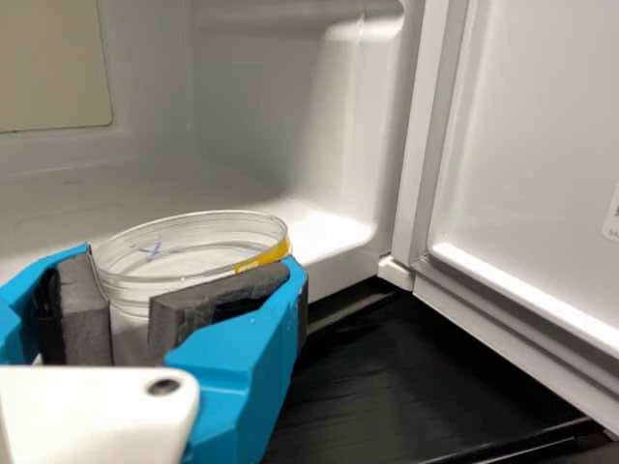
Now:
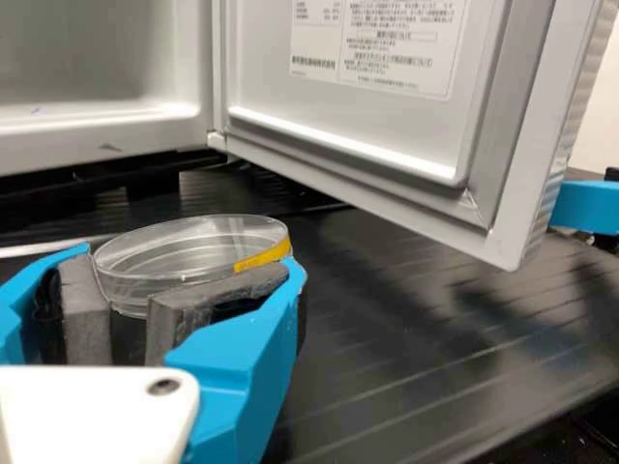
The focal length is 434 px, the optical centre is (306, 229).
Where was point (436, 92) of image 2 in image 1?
out of view
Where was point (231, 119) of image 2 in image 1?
[430, 258]
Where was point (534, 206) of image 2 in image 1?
out of view
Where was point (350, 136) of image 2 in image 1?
out of view
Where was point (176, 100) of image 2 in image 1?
[337, 211]
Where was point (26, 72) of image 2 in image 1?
[144, 151]
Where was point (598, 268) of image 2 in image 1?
out of view
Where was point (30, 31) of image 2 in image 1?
[150, 102]
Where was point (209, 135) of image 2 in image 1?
[382, 263]
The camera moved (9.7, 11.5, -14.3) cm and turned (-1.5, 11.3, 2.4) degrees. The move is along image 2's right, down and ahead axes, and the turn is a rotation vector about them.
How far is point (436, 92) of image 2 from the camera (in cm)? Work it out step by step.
Same point in image 1: out of view, so can't triangulate
Estimated depth ≈ 24.9 cm
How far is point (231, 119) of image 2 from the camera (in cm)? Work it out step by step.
Same point in image 1: (430, 258)
Lens distortion: small
Without the rotation = (430, 258) rotated by (1.5, -11.3, -2.4) degrees = (342, 242)
Disparity in y = 242 - 119 = 123 px
Pixels from centre = 242 - 229 = 13 px
Depth = (focal length · move down - pixels from centre · move ahead) / disparity = (434 · 11.5 - 13 · (-14.3)) / 123 = (4991 - (-185.9)) / 123 = 5176.9 / 123 = 42.1 cm
